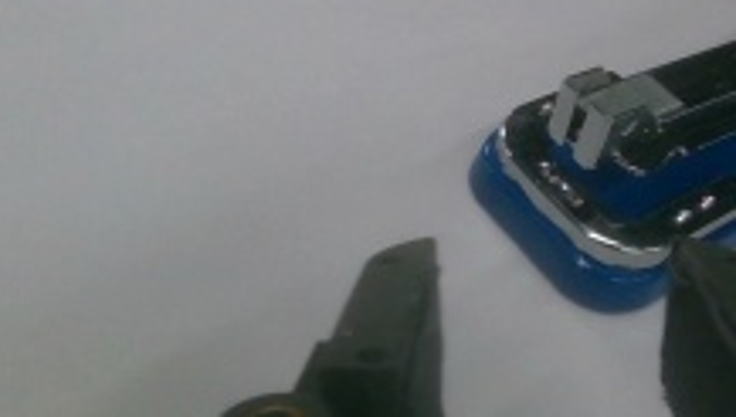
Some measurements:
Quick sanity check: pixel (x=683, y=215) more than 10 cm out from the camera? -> Yes.
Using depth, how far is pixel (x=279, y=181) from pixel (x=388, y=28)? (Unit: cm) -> 7.1 cm.
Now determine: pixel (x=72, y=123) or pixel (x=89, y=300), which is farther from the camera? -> Pixel (x=72, y=123).
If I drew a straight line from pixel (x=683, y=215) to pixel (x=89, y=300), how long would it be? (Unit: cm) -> 12.9 cm.
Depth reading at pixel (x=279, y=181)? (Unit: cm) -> 18.6 cm.
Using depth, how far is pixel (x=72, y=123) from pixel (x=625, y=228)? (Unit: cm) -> 13.7 cm.
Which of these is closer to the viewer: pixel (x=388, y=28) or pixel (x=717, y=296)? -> Pixel (x=717, y=296).
